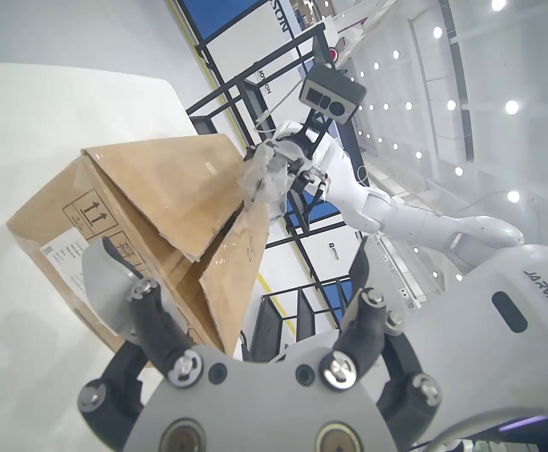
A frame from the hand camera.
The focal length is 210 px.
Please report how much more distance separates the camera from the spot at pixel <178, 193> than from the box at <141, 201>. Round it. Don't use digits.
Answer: Four centimetres
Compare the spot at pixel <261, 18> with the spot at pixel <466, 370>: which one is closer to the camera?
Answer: The spot at pixel <466, 370>
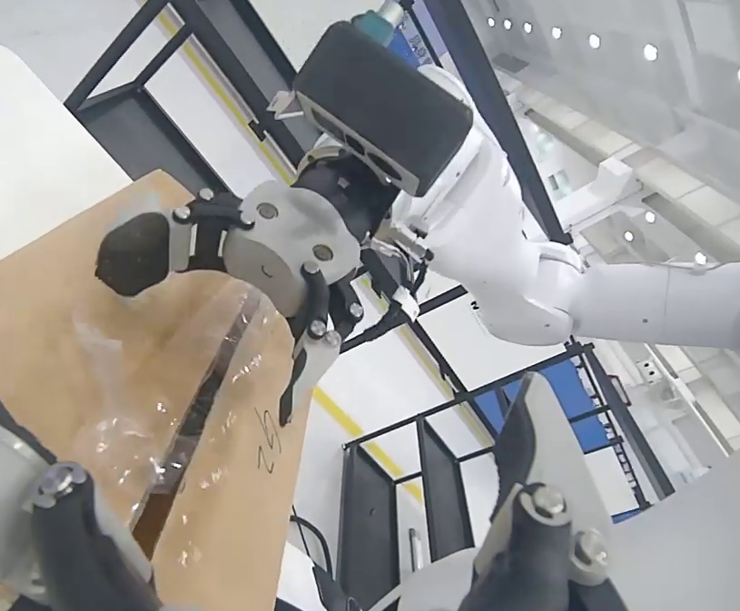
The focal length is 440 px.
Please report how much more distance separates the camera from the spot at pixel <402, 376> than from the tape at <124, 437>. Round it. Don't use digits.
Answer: Two hundred seventy-six centimetres
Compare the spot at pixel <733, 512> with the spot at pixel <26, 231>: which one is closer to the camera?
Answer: The spot at pixel <733, 512>
